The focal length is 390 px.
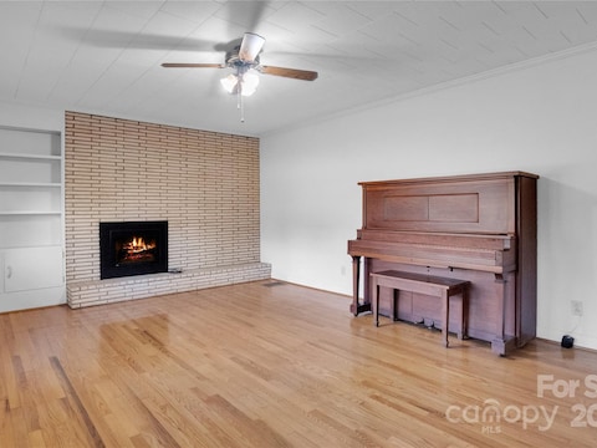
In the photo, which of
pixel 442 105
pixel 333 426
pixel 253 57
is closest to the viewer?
pixel 333 426

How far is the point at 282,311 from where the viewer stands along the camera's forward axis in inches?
176

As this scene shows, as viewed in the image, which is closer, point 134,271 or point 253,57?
point 253,57

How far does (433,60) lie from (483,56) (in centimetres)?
40

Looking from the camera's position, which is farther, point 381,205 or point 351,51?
point 381,205

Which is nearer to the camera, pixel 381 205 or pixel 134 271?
pixel 381 205

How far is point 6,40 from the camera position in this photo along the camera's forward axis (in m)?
2.80

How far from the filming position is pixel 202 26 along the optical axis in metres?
2.72

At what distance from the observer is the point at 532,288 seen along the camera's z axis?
3.63 metres

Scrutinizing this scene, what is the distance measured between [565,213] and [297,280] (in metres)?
3.55

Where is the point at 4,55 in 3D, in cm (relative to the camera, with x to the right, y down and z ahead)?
(-248, -142, 306)

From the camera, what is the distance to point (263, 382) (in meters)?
2.65

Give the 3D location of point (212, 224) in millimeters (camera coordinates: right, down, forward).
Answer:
(-1419, 10, 6189)

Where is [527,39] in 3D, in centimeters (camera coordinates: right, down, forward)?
(177, -144, 316)

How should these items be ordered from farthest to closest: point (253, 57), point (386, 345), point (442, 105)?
1. point (442, 105)
2. point (386, 345)
3. point (253, 57)

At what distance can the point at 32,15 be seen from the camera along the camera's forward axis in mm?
2471

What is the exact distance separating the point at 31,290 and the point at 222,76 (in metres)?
3.43

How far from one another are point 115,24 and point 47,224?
315 centimetres

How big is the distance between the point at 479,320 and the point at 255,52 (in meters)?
2.96

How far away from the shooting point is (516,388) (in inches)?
105

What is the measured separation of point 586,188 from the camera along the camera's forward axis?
338 centimetres

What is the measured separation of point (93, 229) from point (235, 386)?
11.3 feet

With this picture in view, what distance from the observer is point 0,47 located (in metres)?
2.93
